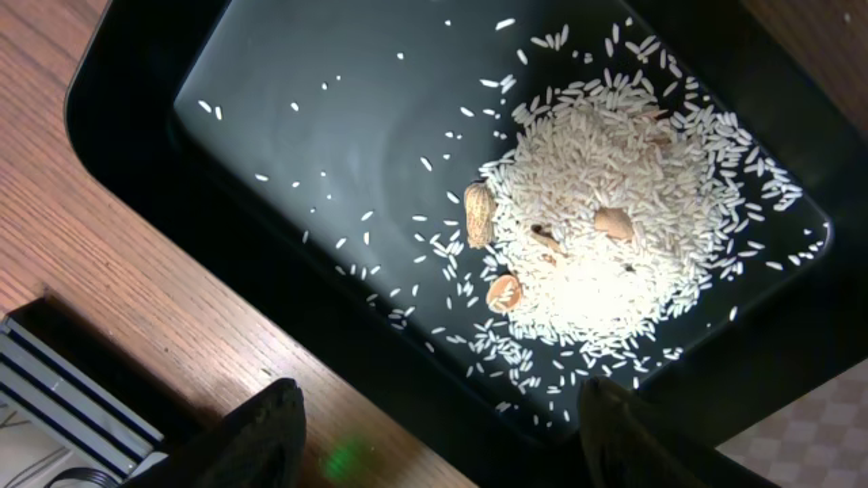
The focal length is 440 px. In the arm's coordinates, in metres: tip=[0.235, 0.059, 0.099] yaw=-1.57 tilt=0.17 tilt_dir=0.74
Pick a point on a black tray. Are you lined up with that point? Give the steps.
Black tray: at (784, 353)
Going straight down, the gripper lands at: (464, 243)
Gap right in the picture ≈ 0.129 m
Gap up in the picture ≈ -0.031 m
Picture right, in the arm's axes = (cos(yaw), sin(yaw)) = (cos(-1.57), sin(-1.57)) = (0.001, -1.000)
Picture up, in the arm's axes = (-sin(yaw), cos(yaw)) = (1.000, 0.001)
Move = gap right * picture right + gap up * picture up = 0.129 * (0.001, -1.000) + (-0.031) * (1.000, 0.001) = (-0.031, -0.129) m
New position = tip + move = (0.235, 0.059) + (-0.031, -0.129) = (0.204, -0.070) m
Length of the move = sqrt((-0.031)^2 + (-0.129)^2) = 0.133 m
Lined up (within 0.02 m)? 0.133 >= 0.02, so no
